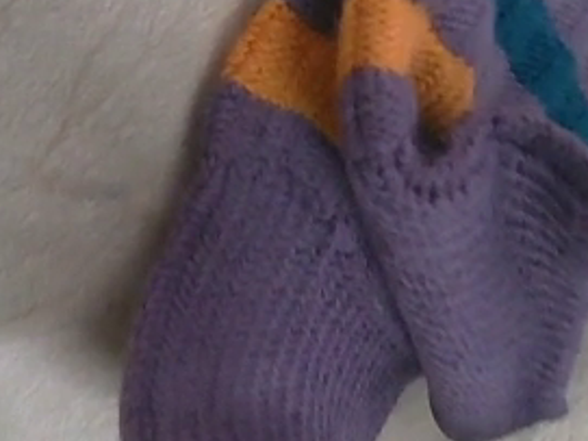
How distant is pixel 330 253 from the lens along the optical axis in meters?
0.106

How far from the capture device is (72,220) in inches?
3.57

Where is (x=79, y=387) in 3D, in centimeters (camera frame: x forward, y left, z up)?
(10.3, 2.7, -2.1)

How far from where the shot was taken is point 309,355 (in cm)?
11.1

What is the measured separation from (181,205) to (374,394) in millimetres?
46

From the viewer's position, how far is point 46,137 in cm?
8.3

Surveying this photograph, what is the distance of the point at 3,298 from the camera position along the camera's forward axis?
88 mm

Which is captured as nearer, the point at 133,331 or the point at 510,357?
the point at 133,331

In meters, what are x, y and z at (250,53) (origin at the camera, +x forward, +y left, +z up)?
(0.094, 0.005, 0.019)

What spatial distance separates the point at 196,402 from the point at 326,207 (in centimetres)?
2.8

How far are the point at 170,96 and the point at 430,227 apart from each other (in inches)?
1.34

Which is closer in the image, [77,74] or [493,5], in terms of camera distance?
[77,74]

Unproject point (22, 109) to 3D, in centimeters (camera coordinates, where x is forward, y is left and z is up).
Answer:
(8.0, 2.6, 1.1)

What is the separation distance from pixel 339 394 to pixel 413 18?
0.175 ft

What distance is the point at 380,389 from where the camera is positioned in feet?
0.419

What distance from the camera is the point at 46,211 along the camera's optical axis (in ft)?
0.287

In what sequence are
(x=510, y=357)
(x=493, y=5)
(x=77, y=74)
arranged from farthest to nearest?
(x=510, y=357) > (x=493, y=5) > (x=77, y=74)

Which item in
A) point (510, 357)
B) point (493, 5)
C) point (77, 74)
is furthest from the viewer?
point (510, 357)

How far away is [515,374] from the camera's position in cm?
13.7

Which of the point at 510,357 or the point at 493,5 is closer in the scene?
the point at 493,5

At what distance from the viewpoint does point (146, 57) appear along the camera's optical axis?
88 millimetres
